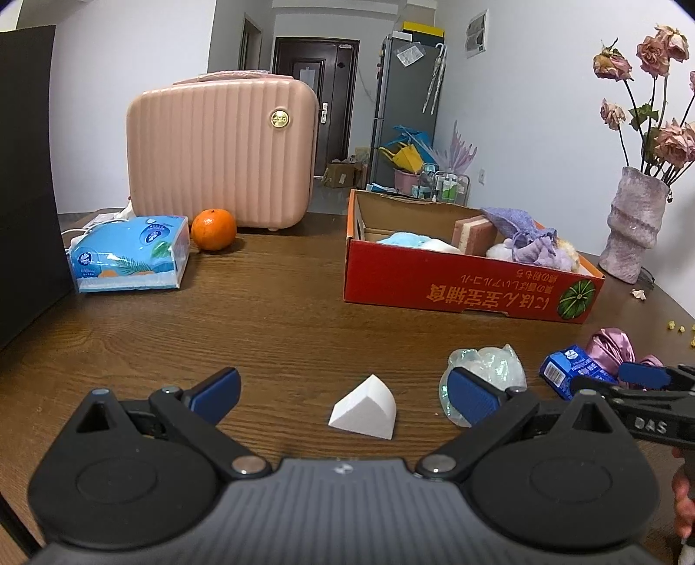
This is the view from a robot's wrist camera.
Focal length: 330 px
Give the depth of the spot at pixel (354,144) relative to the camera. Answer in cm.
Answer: Approx. 437.4 cm.
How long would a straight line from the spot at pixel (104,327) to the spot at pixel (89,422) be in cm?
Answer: Approx. 24.9 cm.
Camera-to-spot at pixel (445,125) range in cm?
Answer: Approx. 240.2 cm.
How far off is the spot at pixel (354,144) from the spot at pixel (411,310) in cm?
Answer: Approx. 456.9 cm.
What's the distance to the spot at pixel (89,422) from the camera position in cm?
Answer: Approx. 6.7 cm.
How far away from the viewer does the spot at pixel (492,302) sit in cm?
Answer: Approx. 33.1 cm.
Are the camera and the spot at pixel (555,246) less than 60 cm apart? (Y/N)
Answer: Y.
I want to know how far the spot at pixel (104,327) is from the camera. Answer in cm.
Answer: Approx. 25.5 cm.
